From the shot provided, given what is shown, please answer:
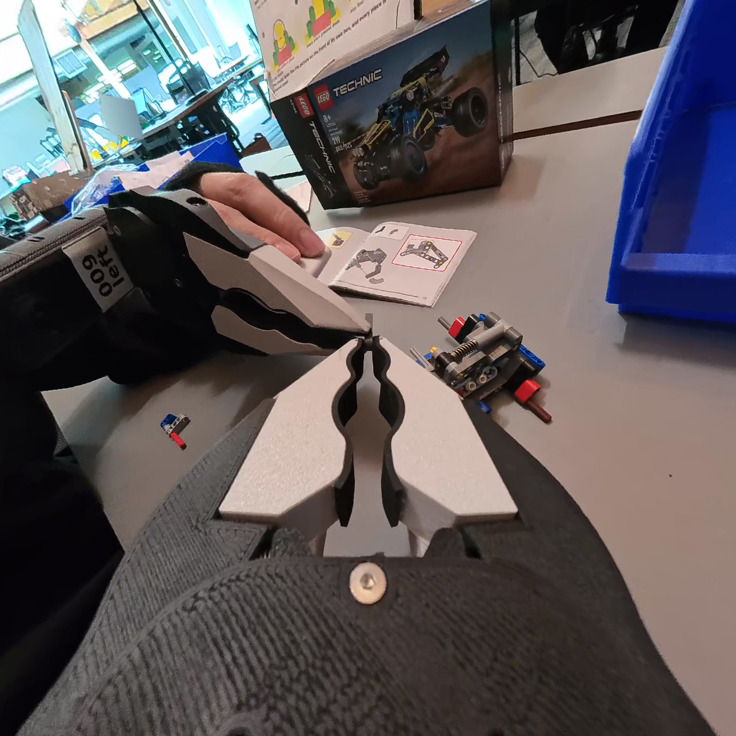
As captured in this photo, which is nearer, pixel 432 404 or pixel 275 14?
pixel 432 404

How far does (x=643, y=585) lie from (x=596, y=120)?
448 millimetres

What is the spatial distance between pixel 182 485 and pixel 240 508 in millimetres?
15

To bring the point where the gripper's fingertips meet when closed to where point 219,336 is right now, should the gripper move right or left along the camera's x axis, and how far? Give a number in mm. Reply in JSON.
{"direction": "left", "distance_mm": 96}

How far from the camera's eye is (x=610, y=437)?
16.6 cm

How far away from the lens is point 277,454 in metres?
0.076

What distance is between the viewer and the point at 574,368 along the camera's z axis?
0.194 m

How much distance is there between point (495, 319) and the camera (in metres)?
0.187

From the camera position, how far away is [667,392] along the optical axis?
0.549 ft

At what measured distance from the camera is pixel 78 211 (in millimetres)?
826

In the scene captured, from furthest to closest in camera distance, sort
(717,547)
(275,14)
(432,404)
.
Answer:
(275,14), (717,547), (432,404)

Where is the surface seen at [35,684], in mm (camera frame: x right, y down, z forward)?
(-199, 190, 185)

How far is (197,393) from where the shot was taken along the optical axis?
0.327 metres

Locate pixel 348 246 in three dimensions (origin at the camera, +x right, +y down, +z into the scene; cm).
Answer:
(-2.4, -14.9, 37.7)

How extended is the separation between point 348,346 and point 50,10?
21.052ft

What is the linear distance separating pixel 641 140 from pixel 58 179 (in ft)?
6.873

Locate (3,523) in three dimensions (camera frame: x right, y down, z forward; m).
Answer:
(-0.260, 0.111, 0.220)

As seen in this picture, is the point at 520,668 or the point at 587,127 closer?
the point at 520,668

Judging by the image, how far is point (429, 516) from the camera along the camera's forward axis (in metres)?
0.067

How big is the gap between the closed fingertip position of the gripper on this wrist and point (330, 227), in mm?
345

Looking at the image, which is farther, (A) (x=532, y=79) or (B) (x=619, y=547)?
(A) (x=532, y=79)

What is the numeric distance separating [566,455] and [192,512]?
0.179 meters

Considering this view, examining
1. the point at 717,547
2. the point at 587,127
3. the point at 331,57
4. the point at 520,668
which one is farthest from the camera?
the point at 331,57

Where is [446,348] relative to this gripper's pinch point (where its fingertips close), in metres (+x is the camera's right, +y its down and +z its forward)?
(0.060, 0.000, 0.085)

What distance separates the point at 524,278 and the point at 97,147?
5.318 m

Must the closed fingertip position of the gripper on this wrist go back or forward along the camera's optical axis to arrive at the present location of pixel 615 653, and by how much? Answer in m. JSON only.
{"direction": "back", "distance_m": 0.108}

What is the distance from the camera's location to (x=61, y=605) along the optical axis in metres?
0.216
